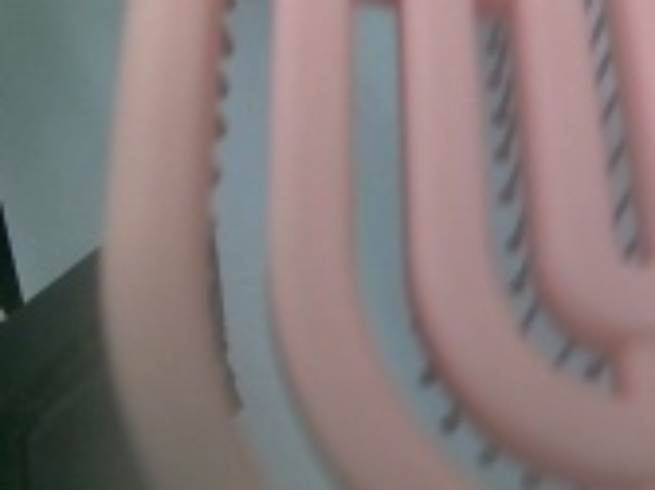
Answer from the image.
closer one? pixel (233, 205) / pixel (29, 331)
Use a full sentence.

Pixel (233, 205) and pixel (29, 331) differ in depth, and the closer of them is pixel (29, 331).

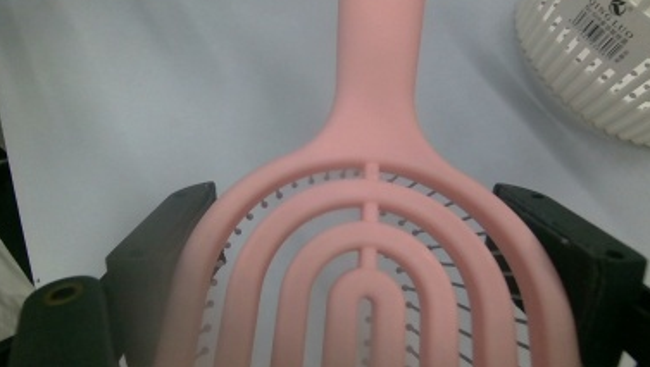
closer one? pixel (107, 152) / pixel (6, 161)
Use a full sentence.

Pixel (107, 152) and pixel (6, 161) differ in depth, and the closer of them is pixel (107, 152).

